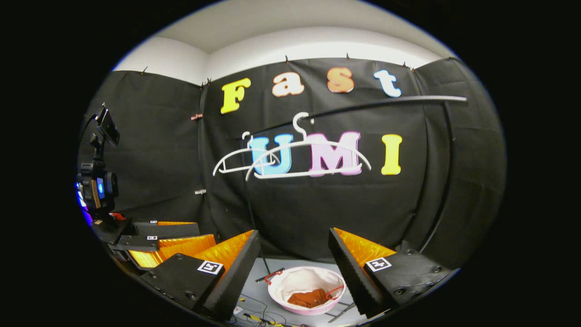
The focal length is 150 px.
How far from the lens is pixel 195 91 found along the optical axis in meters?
0.96

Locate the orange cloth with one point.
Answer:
(310,298)

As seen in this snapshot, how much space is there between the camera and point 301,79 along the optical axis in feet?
2.86

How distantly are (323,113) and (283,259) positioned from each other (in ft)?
4.59

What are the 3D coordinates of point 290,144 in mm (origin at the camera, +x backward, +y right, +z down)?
(-402, -2, -72)

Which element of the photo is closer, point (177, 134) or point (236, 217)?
point (177, 134)

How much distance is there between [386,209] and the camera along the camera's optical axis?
81.6cm

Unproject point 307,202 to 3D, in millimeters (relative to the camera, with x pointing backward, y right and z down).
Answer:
(-934, 103, 265)

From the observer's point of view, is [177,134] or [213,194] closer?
[177,134]

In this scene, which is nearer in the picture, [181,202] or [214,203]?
[181,202]

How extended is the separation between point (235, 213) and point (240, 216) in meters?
0.06

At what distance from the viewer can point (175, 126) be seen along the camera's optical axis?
32.56 inches

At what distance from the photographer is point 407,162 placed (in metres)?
0.75

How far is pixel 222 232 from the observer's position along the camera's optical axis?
1.10 meters

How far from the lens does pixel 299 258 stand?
3.493 ft

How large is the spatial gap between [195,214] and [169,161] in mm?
532

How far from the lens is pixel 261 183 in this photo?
98.9cm

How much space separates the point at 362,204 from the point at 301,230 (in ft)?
1.60
